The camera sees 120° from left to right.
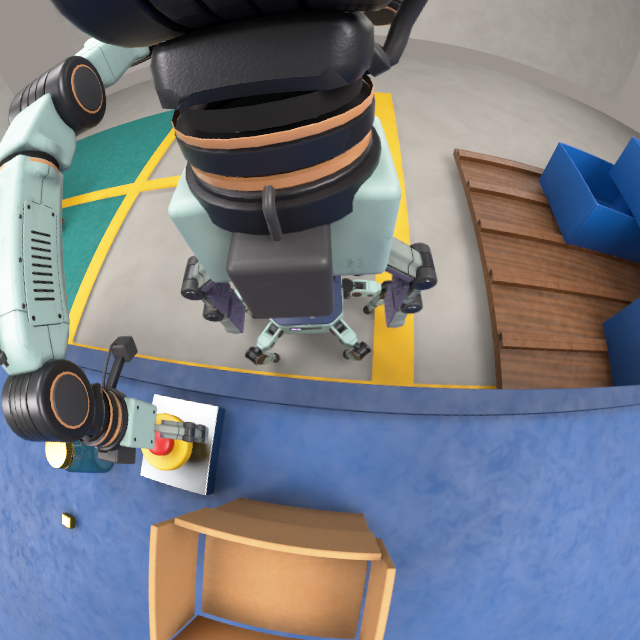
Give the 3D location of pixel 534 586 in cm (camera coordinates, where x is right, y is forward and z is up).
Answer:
(39.1, 30.3, -48.6)

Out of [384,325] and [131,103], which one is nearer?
[384,325]

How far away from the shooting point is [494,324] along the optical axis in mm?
1333

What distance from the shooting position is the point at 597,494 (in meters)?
0.35

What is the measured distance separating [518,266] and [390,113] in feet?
6.16

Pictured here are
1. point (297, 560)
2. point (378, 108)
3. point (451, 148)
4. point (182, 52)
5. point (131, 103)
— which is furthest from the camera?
point (131, 103)

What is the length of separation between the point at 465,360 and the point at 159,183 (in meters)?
2.54

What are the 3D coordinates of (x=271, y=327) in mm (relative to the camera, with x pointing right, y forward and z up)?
(-199, 1245, -31)

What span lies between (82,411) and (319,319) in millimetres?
1042

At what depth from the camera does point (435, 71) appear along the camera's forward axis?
2.87 meters

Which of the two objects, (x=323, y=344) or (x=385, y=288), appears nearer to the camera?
(x=385, y=288)

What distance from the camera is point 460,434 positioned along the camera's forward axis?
44.5 centimetres

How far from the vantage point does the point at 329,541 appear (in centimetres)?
24.5

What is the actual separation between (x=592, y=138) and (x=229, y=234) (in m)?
4.83

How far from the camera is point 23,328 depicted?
0.15 metres

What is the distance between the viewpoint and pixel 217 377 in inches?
19.59

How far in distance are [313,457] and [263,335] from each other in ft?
2.72

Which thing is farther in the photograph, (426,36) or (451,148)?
(426,36)

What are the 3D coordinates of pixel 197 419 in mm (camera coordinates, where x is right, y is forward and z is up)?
(-198, 450, -161)

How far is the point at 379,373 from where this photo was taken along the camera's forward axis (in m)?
1.39

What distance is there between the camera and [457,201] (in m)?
1.82

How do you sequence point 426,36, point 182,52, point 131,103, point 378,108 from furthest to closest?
point 426,36 → point 131,103 → point 378,108 → point 182,52

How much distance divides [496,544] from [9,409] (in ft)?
2.17
